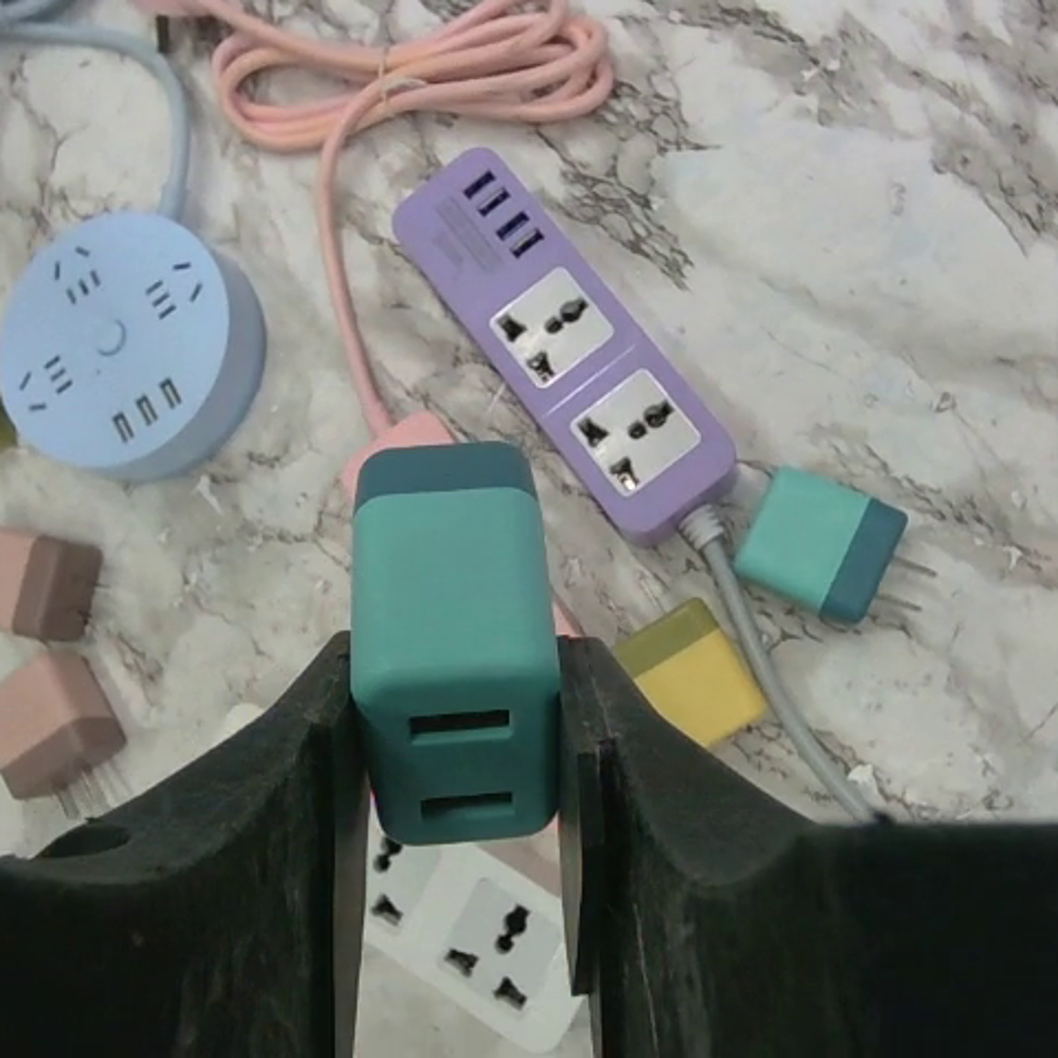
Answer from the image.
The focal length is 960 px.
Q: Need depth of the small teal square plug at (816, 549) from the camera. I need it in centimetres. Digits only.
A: 31.4
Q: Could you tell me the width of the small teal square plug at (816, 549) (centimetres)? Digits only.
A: 4.5
